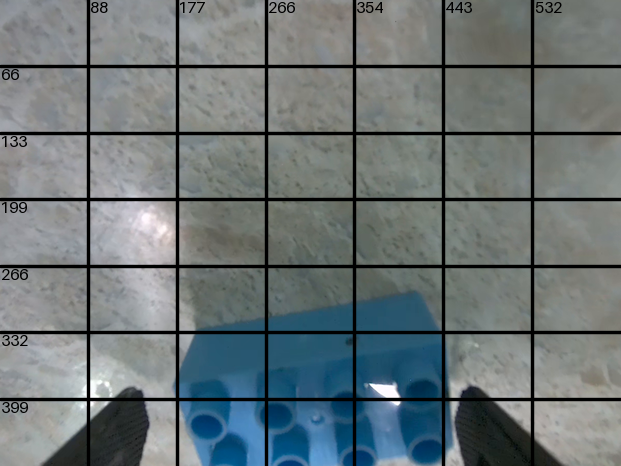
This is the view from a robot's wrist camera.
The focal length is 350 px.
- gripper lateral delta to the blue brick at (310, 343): 0.1 inches to the right.
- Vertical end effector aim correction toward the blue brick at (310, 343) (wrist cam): Up.
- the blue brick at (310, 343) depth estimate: 3.4 inches.
